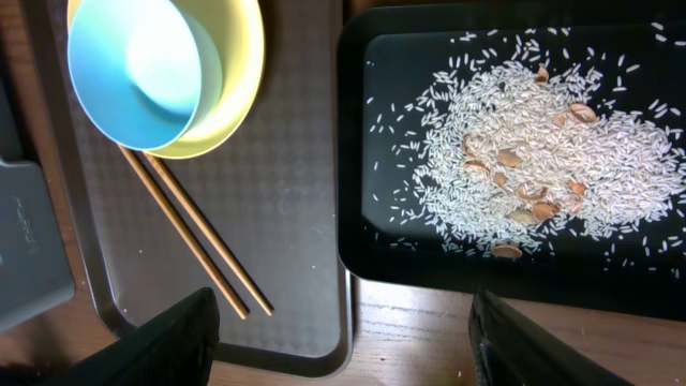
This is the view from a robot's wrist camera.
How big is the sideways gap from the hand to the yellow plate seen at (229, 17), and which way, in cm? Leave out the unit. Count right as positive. -8.8
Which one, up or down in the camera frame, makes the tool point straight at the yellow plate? up
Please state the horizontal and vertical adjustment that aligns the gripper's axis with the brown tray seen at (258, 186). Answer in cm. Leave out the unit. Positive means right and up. -7.3, -5.2
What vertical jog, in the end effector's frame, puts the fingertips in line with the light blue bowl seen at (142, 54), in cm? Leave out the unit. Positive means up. 5.5
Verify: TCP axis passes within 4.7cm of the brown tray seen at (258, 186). nope
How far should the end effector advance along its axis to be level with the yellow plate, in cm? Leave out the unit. 23.0
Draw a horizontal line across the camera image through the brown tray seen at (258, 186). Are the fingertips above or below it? below
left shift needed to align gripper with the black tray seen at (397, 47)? nope
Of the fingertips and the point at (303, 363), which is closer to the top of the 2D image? the fingertips
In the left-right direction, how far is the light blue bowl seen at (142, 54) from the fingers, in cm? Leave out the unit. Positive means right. -17.4
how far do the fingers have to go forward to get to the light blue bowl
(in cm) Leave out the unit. 24.9
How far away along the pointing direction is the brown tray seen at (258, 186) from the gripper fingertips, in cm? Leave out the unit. 20.9
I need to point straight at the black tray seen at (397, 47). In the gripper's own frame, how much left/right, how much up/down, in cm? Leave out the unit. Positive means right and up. 4.0, 6.2
